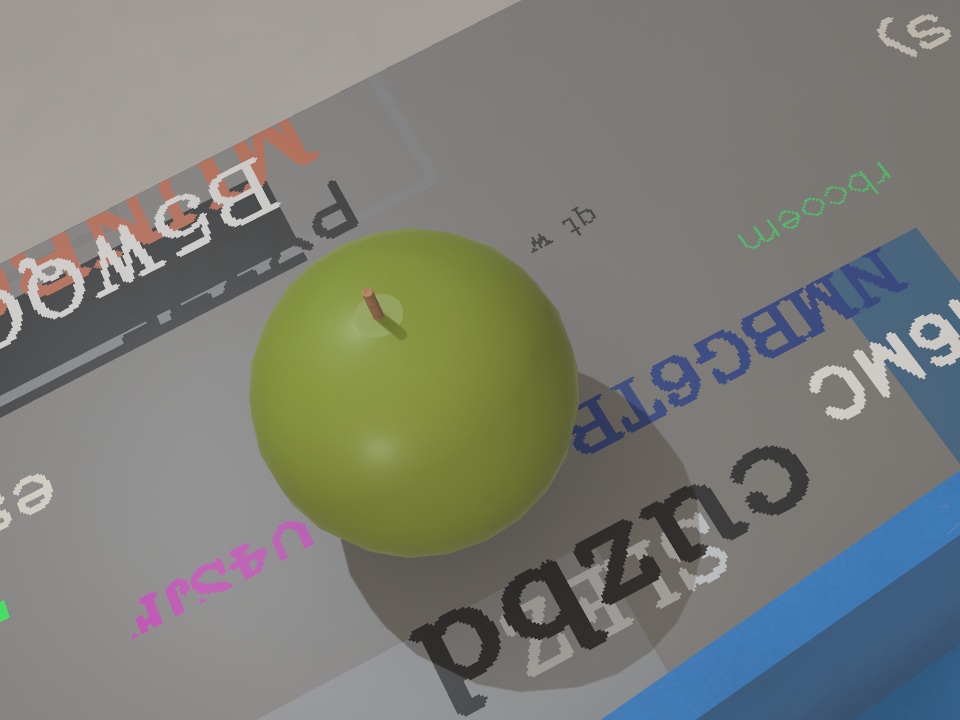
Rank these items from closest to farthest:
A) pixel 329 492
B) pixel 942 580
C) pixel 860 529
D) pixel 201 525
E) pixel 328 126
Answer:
pixel 942 580, pixel 329 492, pixel 860 529, pixel 201 525, pixel 328 126

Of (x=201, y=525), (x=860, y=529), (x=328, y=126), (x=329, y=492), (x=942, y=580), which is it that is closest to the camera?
(x=942, y=580)

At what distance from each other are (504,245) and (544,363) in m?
0.091

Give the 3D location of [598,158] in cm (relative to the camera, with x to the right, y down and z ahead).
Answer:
(3.4, -5.7, 46.8)

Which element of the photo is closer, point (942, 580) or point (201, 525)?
point (942, 580)

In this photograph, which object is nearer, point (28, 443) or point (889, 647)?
point (889, 647)

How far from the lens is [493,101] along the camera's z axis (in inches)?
19.10

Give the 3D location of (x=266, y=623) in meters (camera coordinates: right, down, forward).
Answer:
(-0.054, 0.067, 0.417)

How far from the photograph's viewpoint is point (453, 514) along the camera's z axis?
1.220ft

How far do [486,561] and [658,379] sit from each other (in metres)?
0.066

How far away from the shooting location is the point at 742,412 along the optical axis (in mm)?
420

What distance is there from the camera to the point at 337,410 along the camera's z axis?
364 mm

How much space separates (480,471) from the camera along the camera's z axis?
36.7 cm

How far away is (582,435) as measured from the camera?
0.426 m

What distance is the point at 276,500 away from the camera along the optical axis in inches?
17.07

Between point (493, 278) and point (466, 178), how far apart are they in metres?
0.102

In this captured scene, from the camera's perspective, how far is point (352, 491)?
368 millimetres

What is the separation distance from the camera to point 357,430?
36.2 cm

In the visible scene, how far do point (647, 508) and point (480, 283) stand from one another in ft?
0.259

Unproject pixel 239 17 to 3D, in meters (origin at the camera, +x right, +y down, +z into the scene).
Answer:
(-0.229, -0.326, 1.562)

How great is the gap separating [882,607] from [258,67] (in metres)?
1.279

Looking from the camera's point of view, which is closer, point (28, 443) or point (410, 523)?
point (410, 523)

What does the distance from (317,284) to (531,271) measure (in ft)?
0.296
